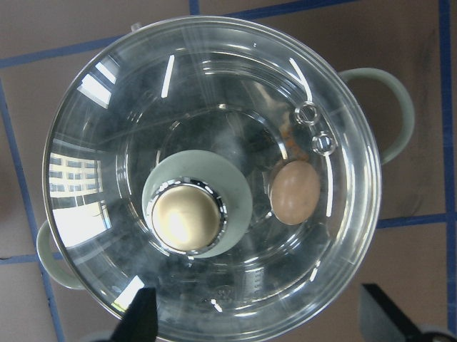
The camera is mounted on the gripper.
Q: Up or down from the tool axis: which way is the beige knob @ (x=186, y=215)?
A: up
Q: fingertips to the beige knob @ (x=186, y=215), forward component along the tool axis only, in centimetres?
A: ~1.6 centimetres
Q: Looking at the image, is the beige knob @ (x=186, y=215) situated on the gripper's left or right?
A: left
